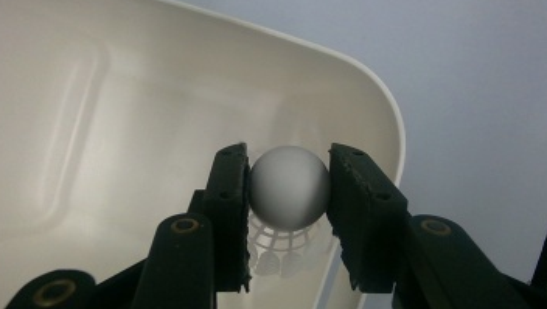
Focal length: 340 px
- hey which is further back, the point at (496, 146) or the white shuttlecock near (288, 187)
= point at (496, 146)
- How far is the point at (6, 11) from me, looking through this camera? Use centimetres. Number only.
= 20.4
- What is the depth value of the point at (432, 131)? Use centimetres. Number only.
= 26.7
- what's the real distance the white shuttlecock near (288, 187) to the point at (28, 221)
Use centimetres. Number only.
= 27.8
